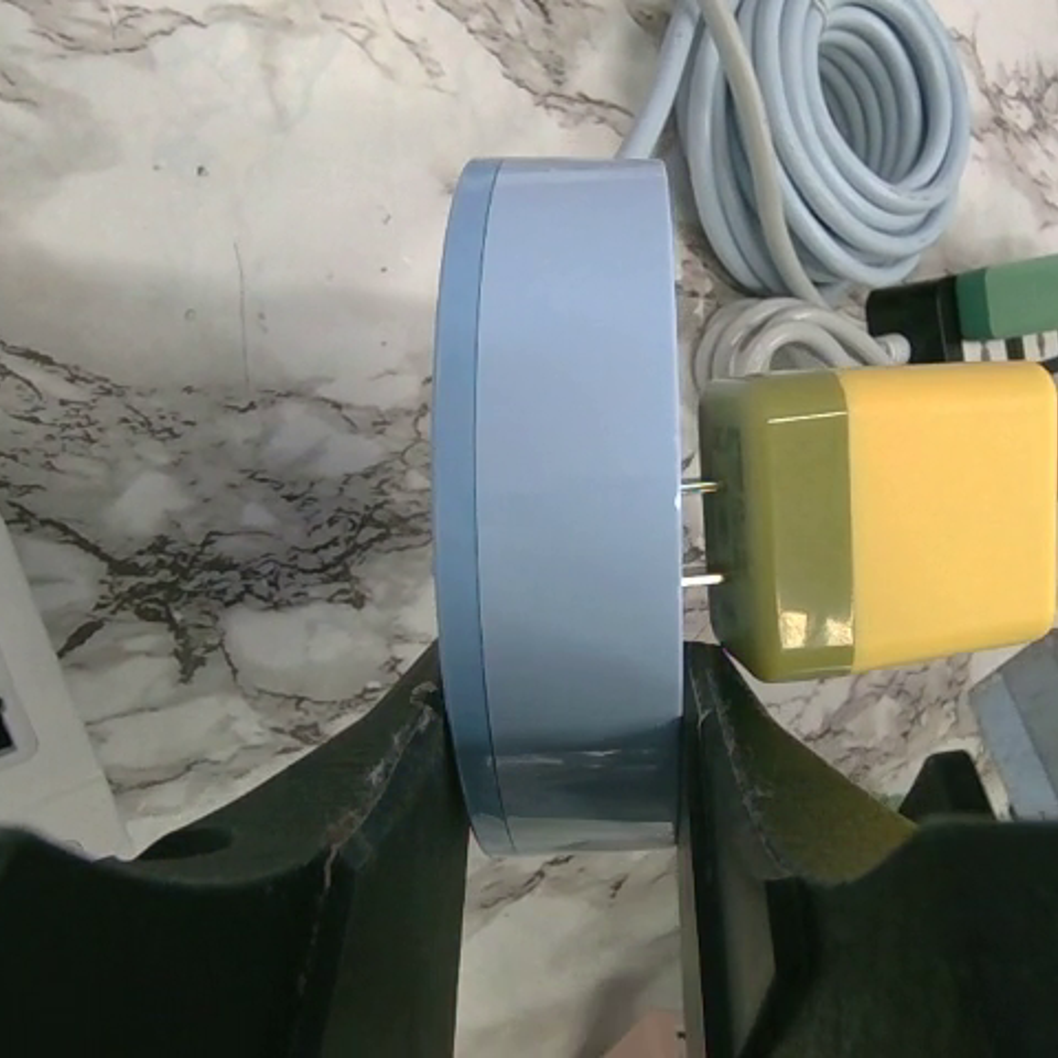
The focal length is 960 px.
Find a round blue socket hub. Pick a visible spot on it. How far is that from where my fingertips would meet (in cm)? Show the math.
Where the fingertips would meet: pixel (584, 661), depth ≈ 14.9 cm
Round blue socket hub: pixel (554, 336), depth ≈ 10.6 cm
Ahead = object depth - fingertip depth = 10.6 - 14.9 = -4.3 cm
Right of the fingertips ≈ -0.1 cm
Down from the fingertips ≈ -4.1 cm
Straight-line distance = √(ahead² + right² + down²) = √((-4.3)² + (-0.1)² + (-4.1)²) = 5.9 cm
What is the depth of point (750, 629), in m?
0.125
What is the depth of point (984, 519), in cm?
12.5
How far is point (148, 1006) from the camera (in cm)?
4.8
